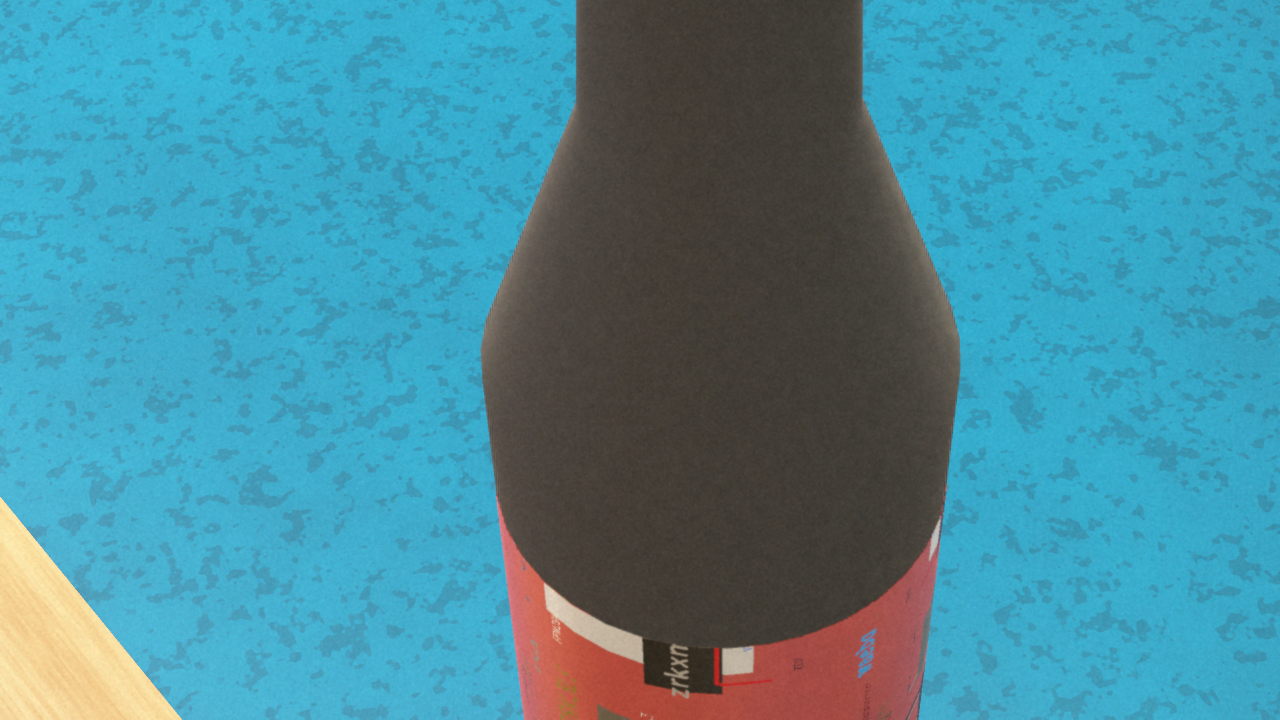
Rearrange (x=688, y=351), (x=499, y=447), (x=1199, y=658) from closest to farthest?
(x=688, y=351) < (x=499, y=447) < (x=1199, y=658)

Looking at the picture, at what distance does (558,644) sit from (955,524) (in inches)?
6.23

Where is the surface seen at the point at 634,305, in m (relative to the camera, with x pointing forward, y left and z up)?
(0.238, 0.001, 0.006)

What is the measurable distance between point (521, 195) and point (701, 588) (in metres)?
0.24

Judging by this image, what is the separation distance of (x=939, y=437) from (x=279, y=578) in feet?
0.63

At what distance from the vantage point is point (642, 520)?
251mm

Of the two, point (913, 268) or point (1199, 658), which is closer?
point (913, 268)

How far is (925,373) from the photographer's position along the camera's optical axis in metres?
0.26

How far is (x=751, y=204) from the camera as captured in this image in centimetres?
23.0

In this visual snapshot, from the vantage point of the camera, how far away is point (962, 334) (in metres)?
0.46

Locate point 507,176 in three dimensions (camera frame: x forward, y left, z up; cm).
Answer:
(49.4, 3.0, 4.2)

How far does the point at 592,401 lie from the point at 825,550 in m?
0.03

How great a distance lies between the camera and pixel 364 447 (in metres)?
0.44

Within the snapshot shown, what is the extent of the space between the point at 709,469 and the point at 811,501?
0.043 ft

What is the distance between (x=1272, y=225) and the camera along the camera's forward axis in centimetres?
47.6

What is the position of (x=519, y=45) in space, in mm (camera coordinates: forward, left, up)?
(525, 29, 77)

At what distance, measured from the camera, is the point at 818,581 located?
0.854 feet

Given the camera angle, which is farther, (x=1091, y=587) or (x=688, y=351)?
(x=1091, y=587)

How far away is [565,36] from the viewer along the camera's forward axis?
0.53 m

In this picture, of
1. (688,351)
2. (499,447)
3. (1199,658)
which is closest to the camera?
(688,351)

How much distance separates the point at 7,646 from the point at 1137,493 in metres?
0.22

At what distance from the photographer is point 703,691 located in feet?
0.90

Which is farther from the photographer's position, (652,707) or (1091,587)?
(1091,587)
